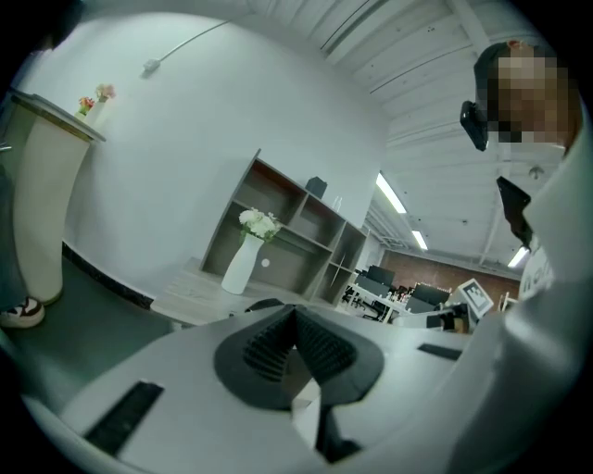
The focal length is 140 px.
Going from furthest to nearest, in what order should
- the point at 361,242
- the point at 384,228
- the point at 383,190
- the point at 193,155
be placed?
the point at 384,228
the point at 383,190
the point at 361,242
the point at 193,155

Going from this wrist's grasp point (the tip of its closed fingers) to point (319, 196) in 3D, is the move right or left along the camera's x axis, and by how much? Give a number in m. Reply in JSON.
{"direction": "right", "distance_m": 0.121}

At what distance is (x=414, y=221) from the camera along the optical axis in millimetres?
2908

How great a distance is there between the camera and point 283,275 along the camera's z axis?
830 millimetres

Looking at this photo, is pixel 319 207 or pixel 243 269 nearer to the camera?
pixel 243 269

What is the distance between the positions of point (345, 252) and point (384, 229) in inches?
152.50

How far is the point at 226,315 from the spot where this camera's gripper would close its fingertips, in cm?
34.5

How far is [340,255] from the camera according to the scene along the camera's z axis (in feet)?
3.29

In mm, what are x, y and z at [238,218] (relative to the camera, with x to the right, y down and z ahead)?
(-292, -97, 680)

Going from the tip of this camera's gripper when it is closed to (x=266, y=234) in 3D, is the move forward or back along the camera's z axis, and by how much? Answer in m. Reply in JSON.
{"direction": "forward", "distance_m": 0.408}

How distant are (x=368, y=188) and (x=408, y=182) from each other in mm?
1769

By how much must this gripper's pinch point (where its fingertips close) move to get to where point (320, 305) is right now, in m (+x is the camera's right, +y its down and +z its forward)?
(0.139, 0.358, 0.671)

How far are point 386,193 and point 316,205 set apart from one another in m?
1.94

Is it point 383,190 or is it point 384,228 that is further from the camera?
point 384,228

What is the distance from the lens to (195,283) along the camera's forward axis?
399mm

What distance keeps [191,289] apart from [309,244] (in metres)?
0.66

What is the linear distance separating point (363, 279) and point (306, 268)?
99.80 inches

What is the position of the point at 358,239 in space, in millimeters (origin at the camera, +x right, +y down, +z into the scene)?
(459, 11, 972)

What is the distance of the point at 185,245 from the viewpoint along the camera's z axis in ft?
1.91

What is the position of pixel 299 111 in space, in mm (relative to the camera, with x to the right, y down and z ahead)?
(27, -831, 728)

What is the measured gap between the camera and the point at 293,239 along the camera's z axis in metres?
0.81

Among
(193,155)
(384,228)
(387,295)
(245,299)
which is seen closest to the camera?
(245,299)

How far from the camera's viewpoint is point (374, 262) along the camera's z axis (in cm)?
503.3

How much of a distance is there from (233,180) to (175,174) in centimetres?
29.4

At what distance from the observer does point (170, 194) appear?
52.2 centimetres

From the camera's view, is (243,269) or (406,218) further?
(406,218)

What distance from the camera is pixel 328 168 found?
0.88 metres
